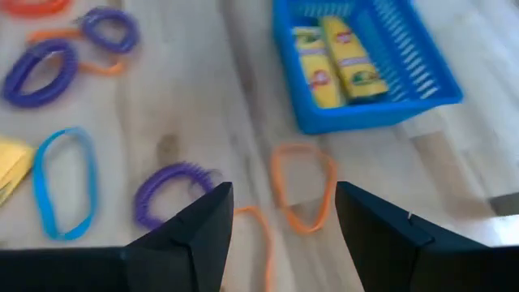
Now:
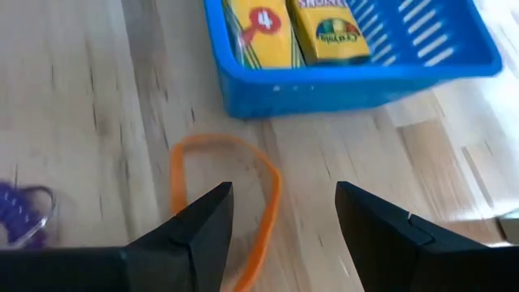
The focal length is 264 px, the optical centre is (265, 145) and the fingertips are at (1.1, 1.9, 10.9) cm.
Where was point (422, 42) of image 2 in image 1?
[418, 84]
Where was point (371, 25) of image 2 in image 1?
[387, 73]
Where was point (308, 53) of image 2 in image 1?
[348, 93]
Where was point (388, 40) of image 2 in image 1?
[397, 83]
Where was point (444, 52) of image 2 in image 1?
[432, 90]
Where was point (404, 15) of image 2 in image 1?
[406, 68]
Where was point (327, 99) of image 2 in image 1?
[361, 121]
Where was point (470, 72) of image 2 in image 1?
[445, 102]
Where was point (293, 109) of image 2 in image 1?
[342, 128]
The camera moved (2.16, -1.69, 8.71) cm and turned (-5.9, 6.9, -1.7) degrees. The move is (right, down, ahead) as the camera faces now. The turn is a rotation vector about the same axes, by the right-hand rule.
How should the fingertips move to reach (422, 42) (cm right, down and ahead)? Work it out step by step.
Same point in image 1: (418, 84)
Lens distortion: small
Without the rotation = (418, 84) rotated by (5.9, -6.9, 1.7) degrees = (384, 63)
Parallax in x = 384 - 422 = -38 px
Pixels from centre = 384 - 265 = 119 px
Depth = (focal length × move right - pixels from centre × move ahead) / parallax = (264 × 2.16 - 119 × 8.71) / (-38) = (570.24 - 1036.49) / (-38) = -466.25 / (-38) = 12.3 cm
Right of the camera = (x - centre x) × depth / focal length = (422 - 265) × 12.3 / 264 = 7.3 cm
Down from the camera = (y - centre y) × depth / focal length = (42 - 145) × 12.3 / 264 = -4.8 cm
Offset = (right, down, depth) - fingertips = (7.3, -4.8, 12.3) - (1.1, 1.9, 10.9) = (6.2, -6.7, 1.4) cm
Between the fingers? no
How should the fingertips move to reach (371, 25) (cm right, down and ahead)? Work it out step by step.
Same point in image 1: (387, 73)
Lens distortion: small
Without the rotation = (387, 73) rotated by (5.9, -6.9, 1.7) degrees = (356, 50)
Parallax in y = 50 - 25 = 25 px
Pixels from centre = 50 - 145 = -95 px
Depth = (focal length × move down - pixels from centre × move ahead) / parallax = (264 × (-1.69) - (-95) × 8.71) / 25 = (-446.16 - (-827.45)) / 25 = 381.29 / 25 = 15.3 cm
Right of the camera = (x - centre x) × depth / focal length = (371 - 265) × 15.3 / 264 = 6.1 cm
Down from the camera = (y - centre y) × depth / focal length = (25 - 145) × 15.3 / 264 = -7.0 cm
Offset = (right, down, depth) - fingertips = (6.1, -7.0, 15.3) - (1.1, 1.9, 10.9) = (5.0, -8.9, 4.4) cm
Between the fingers? no
